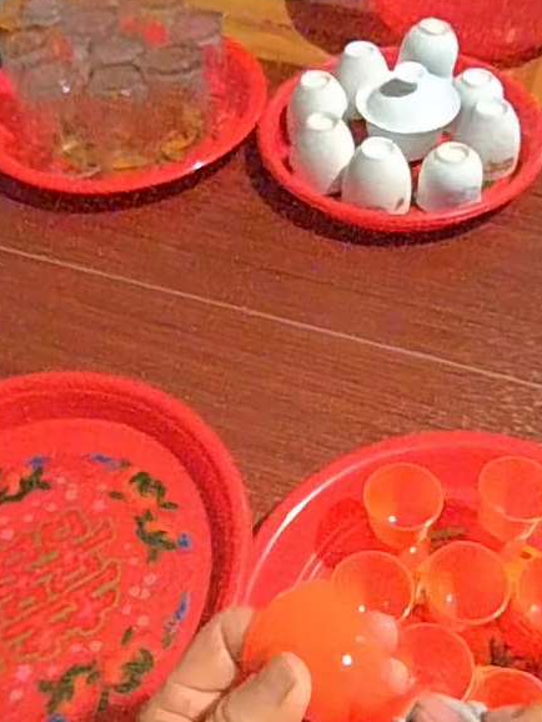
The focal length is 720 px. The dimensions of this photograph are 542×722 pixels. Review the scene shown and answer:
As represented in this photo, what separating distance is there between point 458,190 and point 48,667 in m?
0.447

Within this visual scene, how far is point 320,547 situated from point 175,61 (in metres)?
0.423

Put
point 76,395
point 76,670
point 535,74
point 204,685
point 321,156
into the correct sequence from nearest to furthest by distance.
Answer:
point 204,685
point 76,670
point 76,395
point 321,156
point 535,74

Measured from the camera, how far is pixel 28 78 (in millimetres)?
667

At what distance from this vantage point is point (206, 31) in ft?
2.151

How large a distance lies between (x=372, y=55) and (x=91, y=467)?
42.9 cm

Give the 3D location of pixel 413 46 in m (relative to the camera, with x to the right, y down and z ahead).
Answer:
(0.124, -0.269, 0.643)

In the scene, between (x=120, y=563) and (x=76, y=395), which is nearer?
(x=120, y=563)

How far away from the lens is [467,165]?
0.574m

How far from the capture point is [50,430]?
480 millimetres

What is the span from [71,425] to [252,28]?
56.4cm

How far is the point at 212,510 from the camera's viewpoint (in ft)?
1.432

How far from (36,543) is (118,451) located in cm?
7.5

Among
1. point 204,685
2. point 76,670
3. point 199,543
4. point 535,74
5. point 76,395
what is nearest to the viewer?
point 204,685

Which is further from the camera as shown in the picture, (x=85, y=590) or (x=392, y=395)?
(x=392, y=395)

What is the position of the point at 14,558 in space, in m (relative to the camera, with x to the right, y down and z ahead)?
(-0.156, 0.121, 0.436)

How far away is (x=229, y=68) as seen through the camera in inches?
26.72

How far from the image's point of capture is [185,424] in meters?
0.465

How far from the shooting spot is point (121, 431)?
47.5cm

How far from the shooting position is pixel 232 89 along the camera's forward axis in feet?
2.224

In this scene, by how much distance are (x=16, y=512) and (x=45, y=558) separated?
0.040 m

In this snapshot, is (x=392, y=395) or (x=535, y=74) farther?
(x=535, y=74)

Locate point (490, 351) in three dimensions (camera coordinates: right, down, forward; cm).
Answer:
(15.5, -0.6, 50.6)
